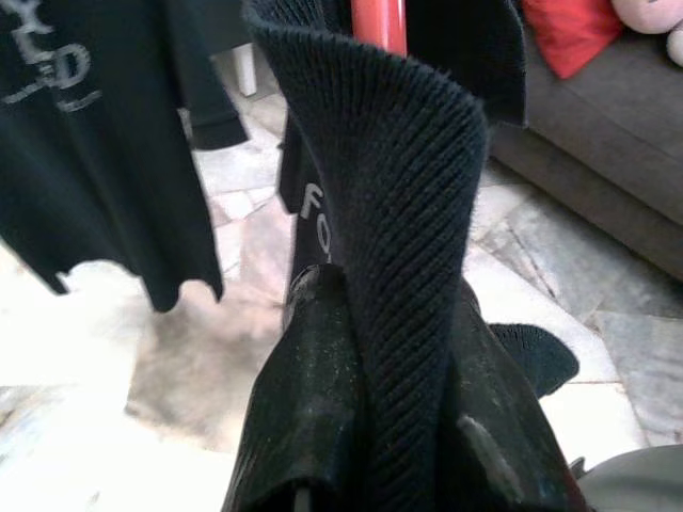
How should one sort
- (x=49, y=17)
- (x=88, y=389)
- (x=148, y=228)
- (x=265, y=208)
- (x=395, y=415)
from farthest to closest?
(x=265, y=208) → (x=88, y=389) → (x=148, y=228) → (x=49, y=17) → (x=395, y=415)

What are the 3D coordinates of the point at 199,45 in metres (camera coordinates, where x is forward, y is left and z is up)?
(0.387, 0.131, 0.190)

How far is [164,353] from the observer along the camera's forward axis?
2.760 feet

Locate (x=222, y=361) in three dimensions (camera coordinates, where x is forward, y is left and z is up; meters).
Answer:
(0.837, 0.237, -0.207)

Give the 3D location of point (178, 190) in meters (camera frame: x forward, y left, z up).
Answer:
(0.539, 0.208, 0.081)

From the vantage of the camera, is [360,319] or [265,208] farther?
[265,208]

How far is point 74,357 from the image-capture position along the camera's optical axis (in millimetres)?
830

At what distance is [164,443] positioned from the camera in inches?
29.41

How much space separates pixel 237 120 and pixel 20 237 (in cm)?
37.1

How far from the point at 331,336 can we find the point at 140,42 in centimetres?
42.3

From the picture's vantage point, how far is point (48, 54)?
38.8 centimetres

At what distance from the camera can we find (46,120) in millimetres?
440

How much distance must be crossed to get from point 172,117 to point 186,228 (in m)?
0.180

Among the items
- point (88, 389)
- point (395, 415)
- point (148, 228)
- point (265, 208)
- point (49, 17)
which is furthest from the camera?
point (265, 208)

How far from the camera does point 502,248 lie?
3.404 feet

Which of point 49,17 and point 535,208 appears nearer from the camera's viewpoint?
point 49,17

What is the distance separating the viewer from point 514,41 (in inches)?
4.59

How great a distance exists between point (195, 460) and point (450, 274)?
31.78 inches

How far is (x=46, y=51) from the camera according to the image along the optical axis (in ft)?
1.263

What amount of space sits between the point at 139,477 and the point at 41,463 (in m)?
0.170

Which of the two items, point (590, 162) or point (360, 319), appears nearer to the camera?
point (360, 319)

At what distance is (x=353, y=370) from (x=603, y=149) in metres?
0.985

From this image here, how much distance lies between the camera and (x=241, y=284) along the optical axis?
0.940 m
